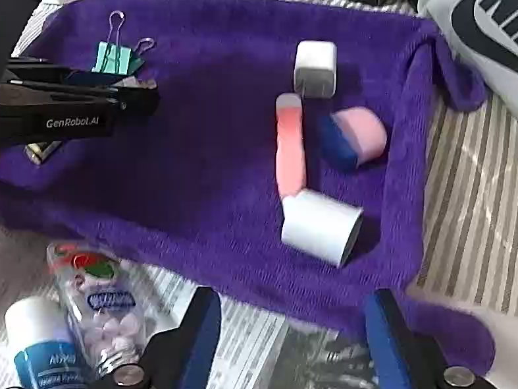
**To slide the pill bottle seen at (101, 308) horizontally in the image until it touches the tape roll, which way does the pill bottle seen at (101, 308) move, right or left?**
Right

**If the photo were rotated 90 degrees clockwise, which would be further left: the tape roll or the pill bottle seen at (101, 308)?**
The pill bottle

**After rotating the frame by 180°, which direction from the blue-white bottle seen at (42, 351), right or left, would you look to find the tape roll?**
Left

**Would a gripper starting at the right edge of the image have more or less risk of hitting the blue-white bottle seen at (42, 351) than one at the left edge?**
Less

**If an object at the centre and the pill bottle seen at (101, 308) were listed from left to right, would the pill bottle seen at (101, 308) be listed after or before the centre object?**
Before

